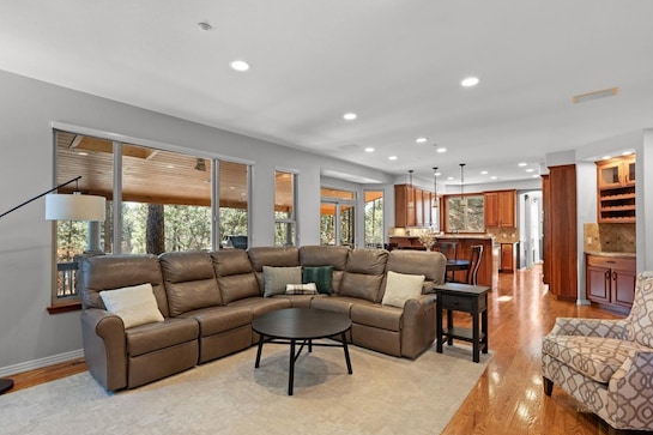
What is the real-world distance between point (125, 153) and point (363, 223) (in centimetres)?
600

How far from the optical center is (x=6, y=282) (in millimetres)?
3029

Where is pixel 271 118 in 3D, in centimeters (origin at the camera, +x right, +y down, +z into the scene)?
(-73, -131, 438)

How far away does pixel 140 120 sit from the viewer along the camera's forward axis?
4.00m

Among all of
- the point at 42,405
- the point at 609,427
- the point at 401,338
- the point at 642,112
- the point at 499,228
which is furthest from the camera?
the point at 499,228

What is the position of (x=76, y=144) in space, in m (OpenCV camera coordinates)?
(-2.72, -0.79, 3.58)

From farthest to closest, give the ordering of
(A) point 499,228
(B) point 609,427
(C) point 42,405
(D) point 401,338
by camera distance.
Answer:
(A) point 499,228 → (D) point 401,338 → (C) point 42,405 → (B) point 609,427

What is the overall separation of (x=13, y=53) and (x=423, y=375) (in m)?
4.49

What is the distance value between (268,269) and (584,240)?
5.49 m

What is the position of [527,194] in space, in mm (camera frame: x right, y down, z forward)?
(6271, -692, 10295)

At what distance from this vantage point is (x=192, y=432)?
6.93ft

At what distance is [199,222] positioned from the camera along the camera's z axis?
4646mm

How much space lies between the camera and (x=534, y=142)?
5490 millimetres

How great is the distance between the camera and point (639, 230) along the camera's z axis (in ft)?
15.6

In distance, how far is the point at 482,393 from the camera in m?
2.63

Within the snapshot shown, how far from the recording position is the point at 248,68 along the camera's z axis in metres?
3.04

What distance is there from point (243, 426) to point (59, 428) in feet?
4.11

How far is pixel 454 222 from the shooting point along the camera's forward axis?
10893mm

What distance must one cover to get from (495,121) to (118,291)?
16.0 feet

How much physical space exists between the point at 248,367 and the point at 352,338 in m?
1.19

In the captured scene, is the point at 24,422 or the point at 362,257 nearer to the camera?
the point at 24,422

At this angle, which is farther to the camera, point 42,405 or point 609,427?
point 42,405
